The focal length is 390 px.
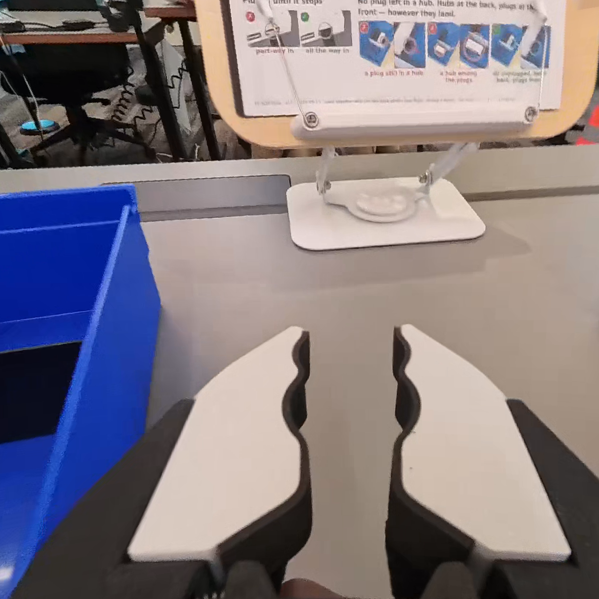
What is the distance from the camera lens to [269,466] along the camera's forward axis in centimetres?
7.3

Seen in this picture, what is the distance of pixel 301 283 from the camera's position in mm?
398

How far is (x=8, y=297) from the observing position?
0.368 meters

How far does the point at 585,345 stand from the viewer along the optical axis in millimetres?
298

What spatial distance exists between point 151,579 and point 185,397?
24.9cm

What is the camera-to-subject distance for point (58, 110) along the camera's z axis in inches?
140.20

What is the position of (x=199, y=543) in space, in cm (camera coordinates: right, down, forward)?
(-1.6, 3.9, 6.0)

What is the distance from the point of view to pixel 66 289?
370mm

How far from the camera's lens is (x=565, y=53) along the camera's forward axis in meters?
0.356

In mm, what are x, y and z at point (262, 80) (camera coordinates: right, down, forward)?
(-24, -168, 352)

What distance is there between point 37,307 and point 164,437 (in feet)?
1.141

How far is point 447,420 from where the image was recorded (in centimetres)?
8.0

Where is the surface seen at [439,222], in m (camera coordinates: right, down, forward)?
(0.170, -0.088, 0.469)

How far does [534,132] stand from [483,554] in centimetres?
41.1

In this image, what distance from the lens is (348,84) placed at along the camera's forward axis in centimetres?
35.2
